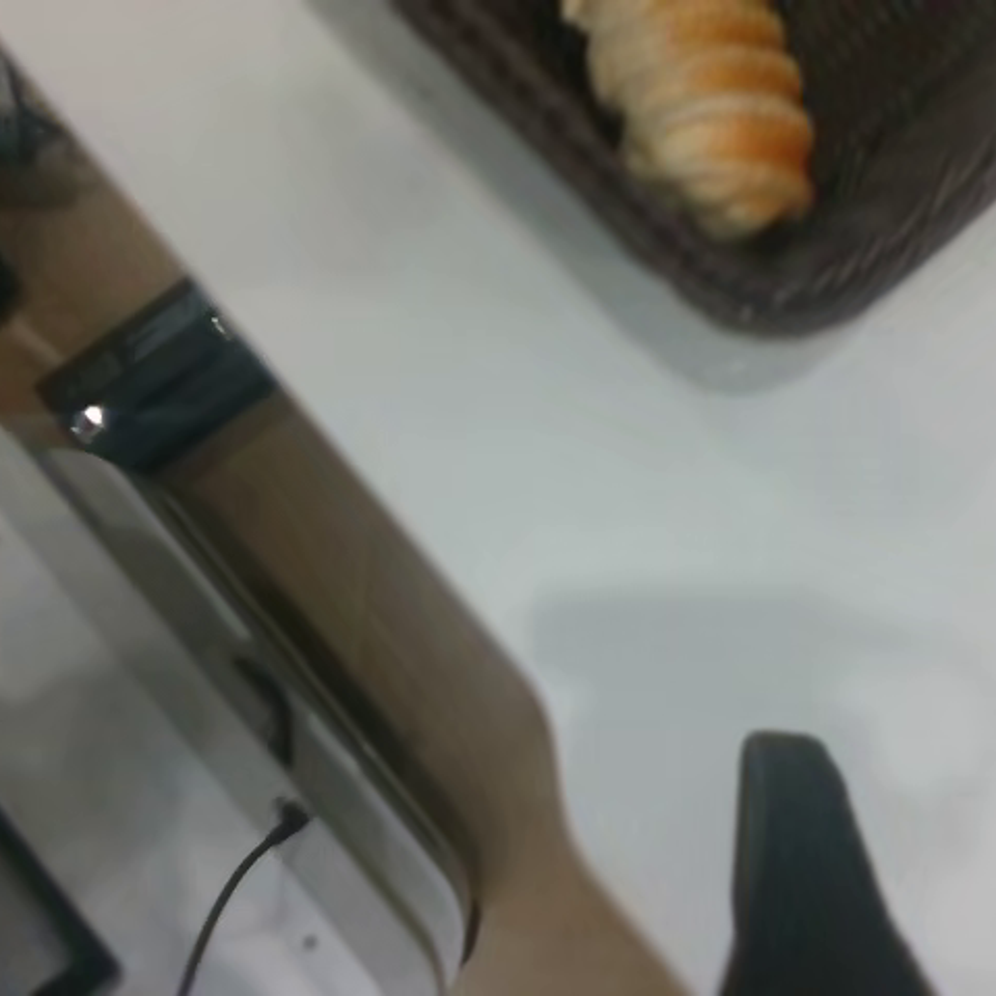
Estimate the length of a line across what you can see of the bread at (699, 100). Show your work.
Real size ≈ 5.6 cm
Edge pixels: (624, 131), (795, 62)
Size in pixels = √((795 - 624)² + (131 - 62)²) = 184 px
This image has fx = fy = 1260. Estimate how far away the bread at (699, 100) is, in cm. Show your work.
Distance = focal length · real size / size in pixels = 1260 · 5.6 / 184 = 38.3 cm
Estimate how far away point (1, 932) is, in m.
0.69
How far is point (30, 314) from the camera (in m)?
1.34
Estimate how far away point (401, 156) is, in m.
0.43
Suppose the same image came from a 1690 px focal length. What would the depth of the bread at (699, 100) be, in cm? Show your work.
Distance = focal length · real size / size in pixels = 1690 · 5.6 / 184 = 51.4 cm
